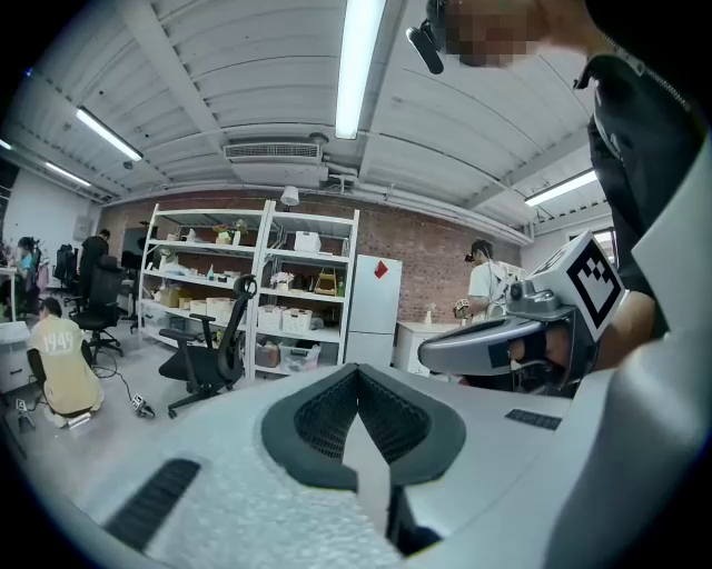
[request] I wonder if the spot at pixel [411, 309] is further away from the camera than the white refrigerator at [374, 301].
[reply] Yep
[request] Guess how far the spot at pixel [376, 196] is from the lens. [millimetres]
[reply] About 2274 millimetres
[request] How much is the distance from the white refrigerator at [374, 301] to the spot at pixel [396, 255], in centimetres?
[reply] About 105.1 centimetres
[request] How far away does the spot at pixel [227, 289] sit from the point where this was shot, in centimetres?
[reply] About 209.3 centimetres
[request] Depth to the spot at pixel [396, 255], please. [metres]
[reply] About 2.548 metres
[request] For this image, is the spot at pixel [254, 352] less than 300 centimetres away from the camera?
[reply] Yep
